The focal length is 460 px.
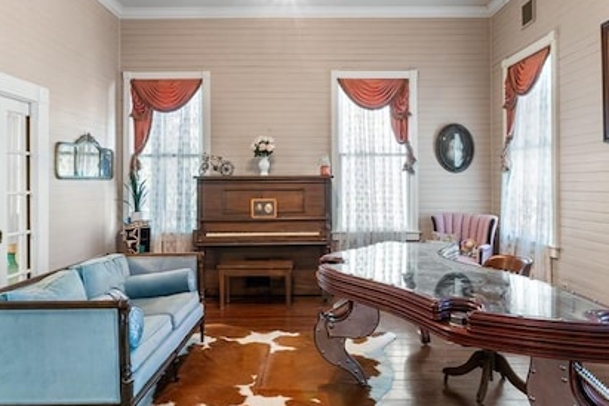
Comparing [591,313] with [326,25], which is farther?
[326,25]

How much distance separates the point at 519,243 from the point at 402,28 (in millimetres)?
3039

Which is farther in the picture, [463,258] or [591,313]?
[463,258]

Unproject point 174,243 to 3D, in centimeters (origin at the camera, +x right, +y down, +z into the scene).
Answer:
(-165, 51, 584)

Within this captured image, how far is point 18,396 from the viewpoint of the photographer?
238 centimetres

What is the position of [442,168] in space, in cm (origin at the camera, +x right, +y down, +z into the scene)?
(178, -45, 602)

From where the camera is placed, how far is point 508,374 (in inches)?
117

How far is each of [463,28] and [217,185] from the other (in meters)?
3.75

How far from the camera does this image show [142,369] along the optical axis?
102 inches

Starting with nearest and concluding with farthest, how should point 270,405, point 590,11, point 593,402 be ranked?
1. point 593,402
2. point 270,405
3. point 590,11

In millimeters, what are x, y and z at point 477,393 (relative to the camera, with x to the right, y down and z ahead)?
(1068, 1174, 2874)

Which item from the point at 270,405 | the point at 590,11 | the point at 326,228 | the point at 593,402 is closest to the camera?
the point at 593,402

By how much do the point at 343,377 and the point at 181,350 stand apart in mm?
1222

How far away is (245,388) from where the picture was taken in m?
3.02

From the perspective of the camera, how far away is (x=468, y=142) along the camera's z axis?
19.7ft

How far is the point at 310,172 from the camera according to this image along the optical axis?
5.98 m

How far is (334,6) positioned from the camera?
5882 millimetres

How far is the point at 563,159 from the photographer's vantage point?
4.38 meters

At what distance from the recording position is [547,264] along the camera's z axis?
458 cm

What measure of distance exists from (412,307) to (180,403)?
1.63 metres

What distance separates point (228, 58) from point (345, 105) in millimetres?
1621

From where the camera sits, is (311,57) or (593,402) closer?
(593,402)

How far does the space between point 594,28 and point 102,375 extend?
14.6 ft
